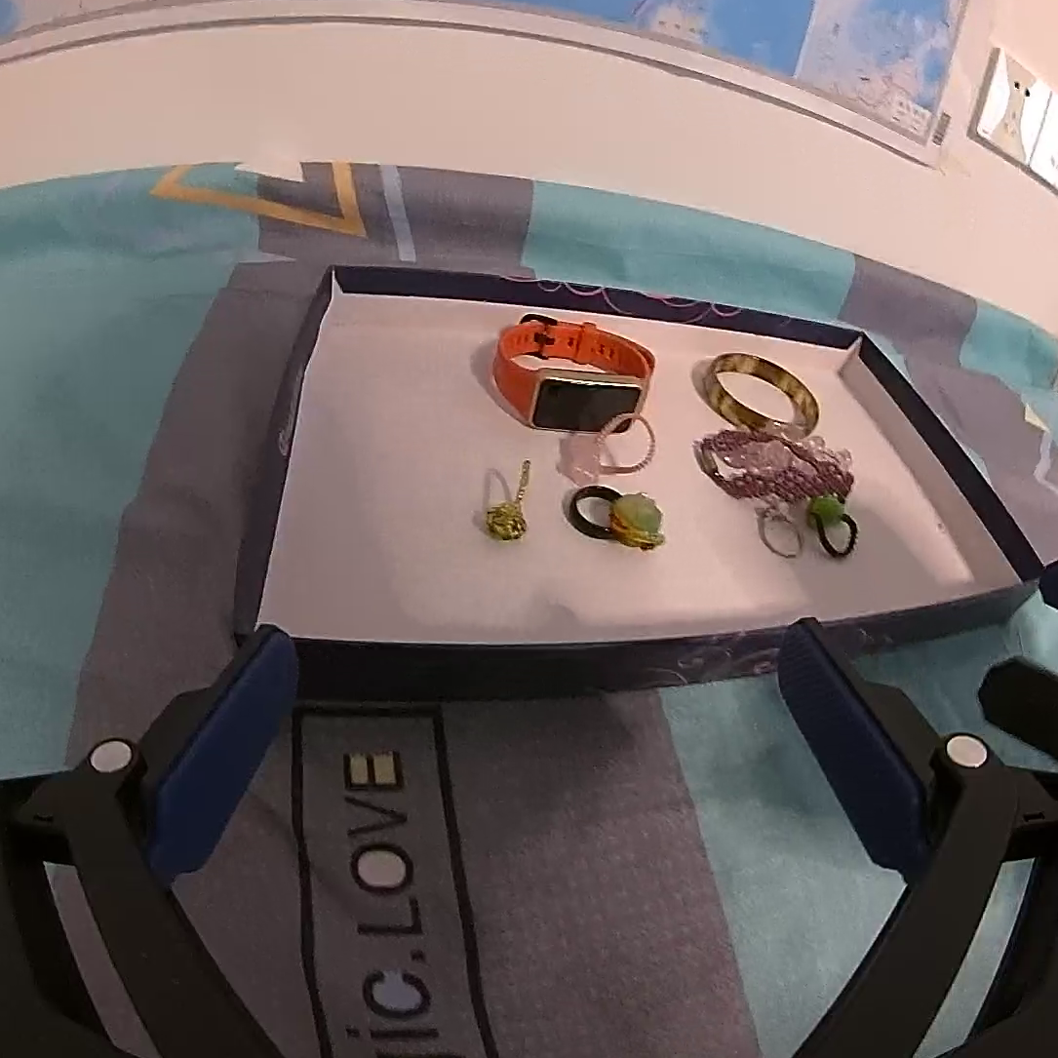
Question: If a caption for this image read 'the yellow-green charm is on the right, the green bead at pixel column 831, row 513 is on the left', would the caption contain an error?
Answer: yes

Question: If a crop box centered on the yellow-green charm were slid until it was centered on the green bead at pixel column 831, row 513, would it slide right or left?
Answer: right

